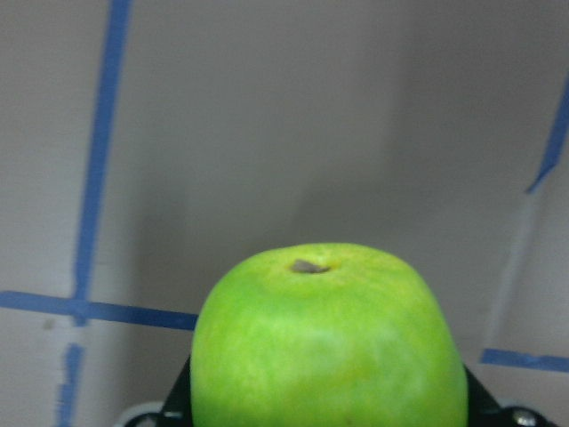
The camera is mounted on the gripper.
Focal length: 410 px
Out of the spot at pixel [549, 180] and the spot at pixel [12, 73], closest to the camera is the spot at pixel [12, 73].
